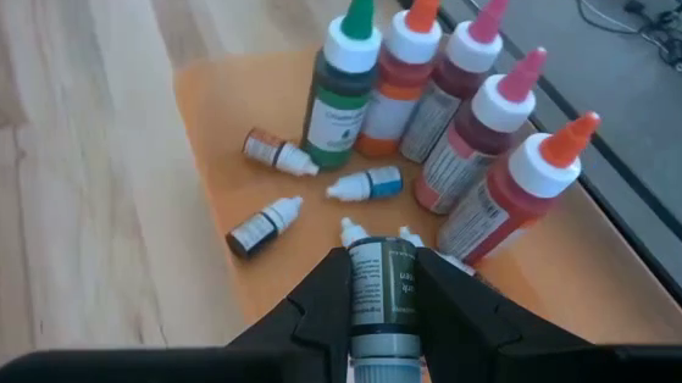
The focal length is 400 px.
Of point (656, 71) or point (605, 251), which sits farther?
point (656, 71)

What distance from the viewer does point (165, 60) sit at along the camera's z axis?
0.964 ft

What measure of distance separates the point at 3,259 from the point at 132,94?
127 mm

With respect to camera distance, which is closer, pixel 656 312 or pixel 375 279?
pixel 375 279

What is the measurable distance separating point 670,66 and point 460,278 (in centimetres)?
276.9

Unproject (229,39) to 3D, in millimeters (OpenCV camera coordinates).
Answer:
(-89, -122, 320)

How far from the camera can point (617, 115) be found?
1783 mm

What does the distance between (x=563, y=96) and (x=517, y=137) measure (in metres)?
1.859

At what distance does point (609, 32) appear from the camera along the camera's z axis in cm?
219.8

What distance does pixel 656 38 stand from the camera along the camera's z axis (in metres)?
2.260

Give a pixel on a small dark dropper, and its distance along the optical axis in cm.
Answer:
[381, 301], 8.9 cm

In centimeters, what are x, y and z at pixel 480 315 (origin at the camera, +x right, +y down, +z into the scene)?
(2.4, 2.1, 6.7)

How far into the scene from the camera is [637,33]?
88.69 inches

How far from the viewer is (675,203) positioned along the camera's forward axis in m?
1.536

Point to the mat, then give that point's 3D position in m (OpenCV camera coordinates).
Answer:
(215, 95), at (-0.090, -0.068, 0.284)

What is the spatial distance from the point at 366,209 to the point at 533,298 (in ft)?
0.382

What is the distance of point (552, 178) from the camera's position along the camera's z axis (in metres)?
0.170

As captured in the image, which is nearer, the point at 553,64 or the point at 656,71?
the point at 553,64

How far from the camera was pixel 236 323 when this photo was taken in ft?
0.665
